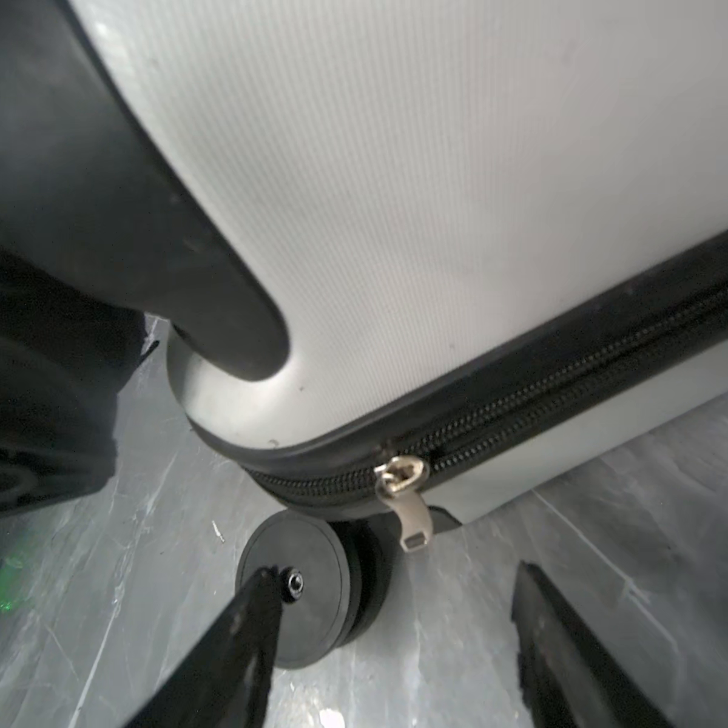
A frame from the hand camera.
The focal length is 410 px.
Relative to the fingertips, the closer of the luggage at (473, 229) and the black zipper at (494, 426) is the black zipper.
